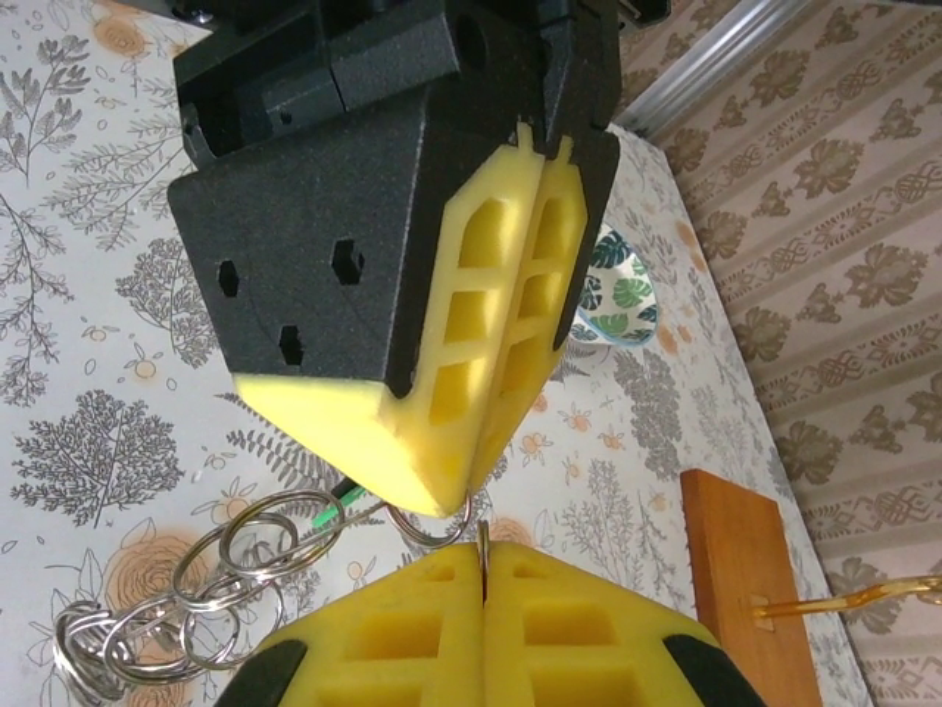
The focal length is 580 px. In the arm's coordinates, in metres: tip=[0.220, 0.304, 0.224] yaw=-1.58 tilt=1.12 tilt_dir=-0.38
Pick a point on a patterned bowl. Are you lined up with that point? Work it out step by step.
Patterned bowl: at (615, 312)
Where the gripper would land, going straight down: (184, 658)
Gap right in the image ~ 0.281 m
Gap up in the image ~ 0.271 m
Image right, in the arm's axes = (cos(yaw), sin(yaw)) = (cos(-1.58), sin(-1.58)) = (-0.009, -1.000)
Image up, in the arm's axes = (-sin(yaw), cos(yaw)) = (1.000, -0.009)
Move = gap right * image right + gap up * image up = 0.281 * (-0.009, -1.000) + 0.271 * (1.000, -0.009) = (0.268, -0.283) m
New position = tip + move = (0.220, 0.304) + (0.268, -0.283) = (0.488, 0.021) m
Distance to move = sqrt(0.268**2 + (-0.283)**2) = 0.390 m
Lined up (within 0.02 m)? 0.390 >= 0.02, so no
